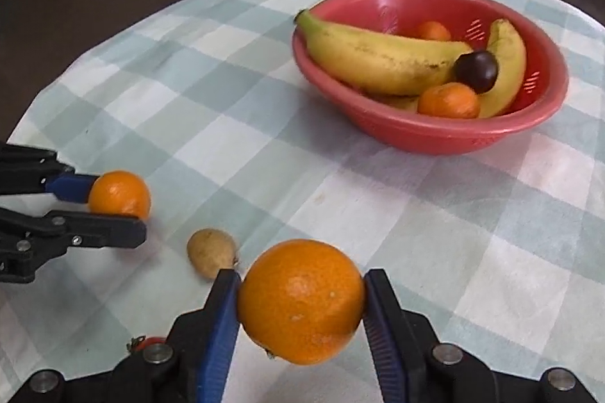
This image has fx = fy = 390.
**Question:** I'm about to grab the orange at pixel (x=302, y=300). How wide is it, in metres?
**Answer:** ~0.036 m

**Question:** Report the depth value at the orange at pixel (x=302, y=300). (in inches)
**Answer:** ~4.0 in

